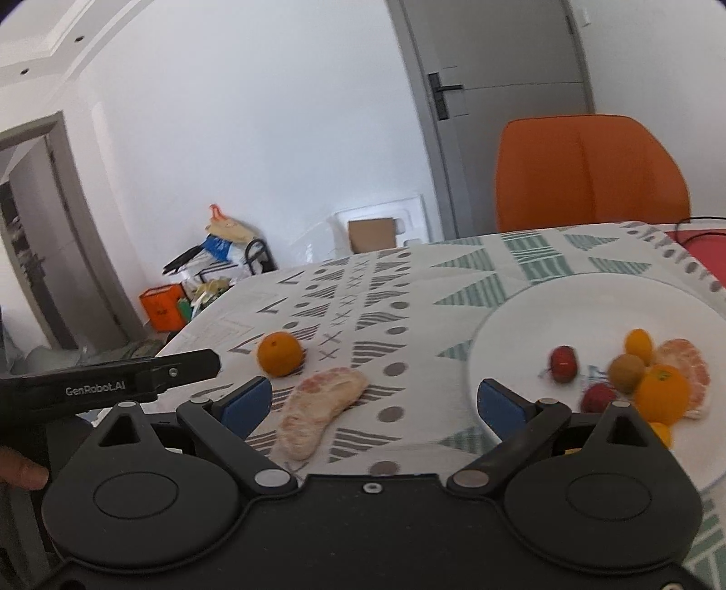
the spot at (369, 82) depth (from camera) = 1.37 m
range to the spot at (286, 197) = 1.74 m
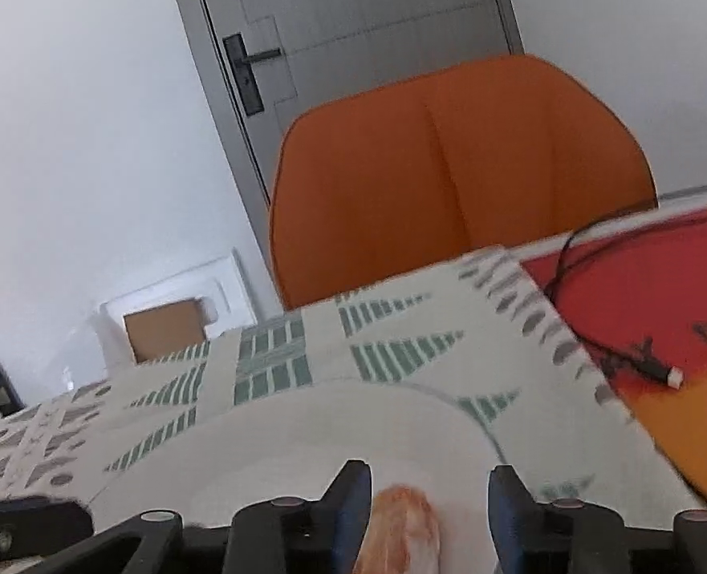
the spot at (461, 79) depth (from camera) = 0.76 m
range to the spot at (563, 466) = 0.23 m
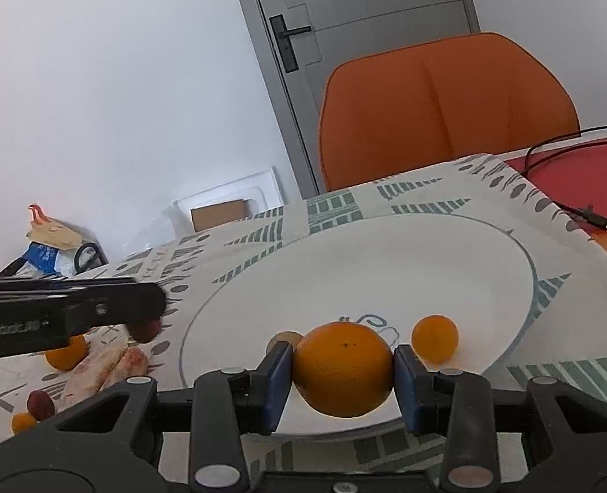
the spot at (103, 364) depth (from camera) = 0.30 m
range to the spot at (151, 134) = 1.71 m
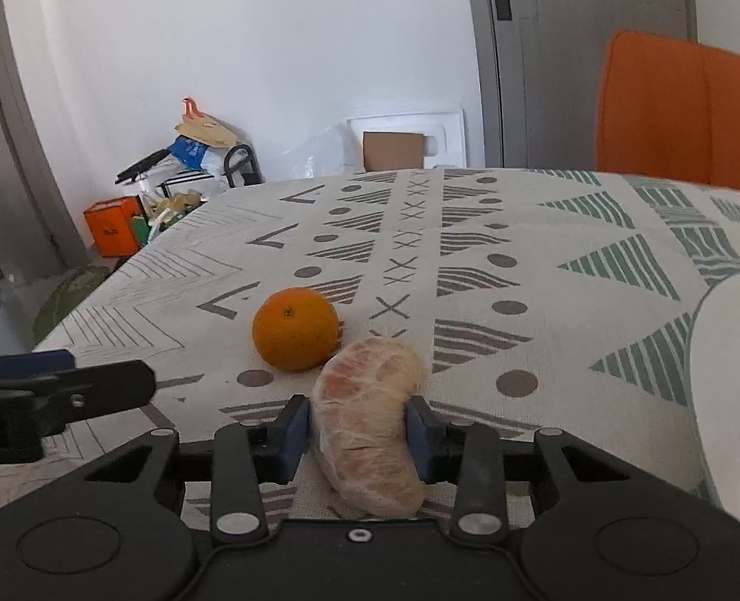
the spot at (104, 124) depth (from camera) = 1.77 m
range to the spot at (408, 134) = 1.48 m
